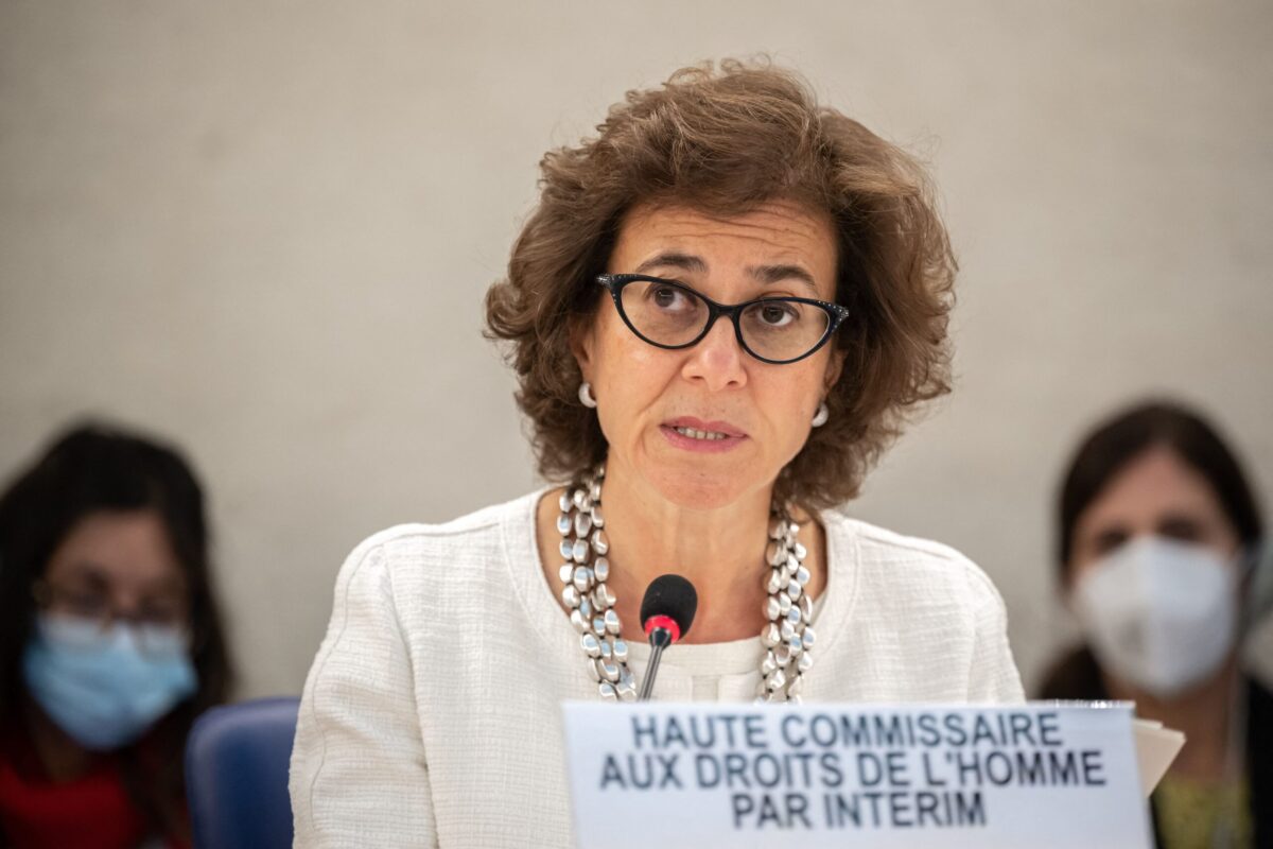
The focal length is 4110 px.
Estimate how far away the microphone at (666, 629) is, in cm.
218.1
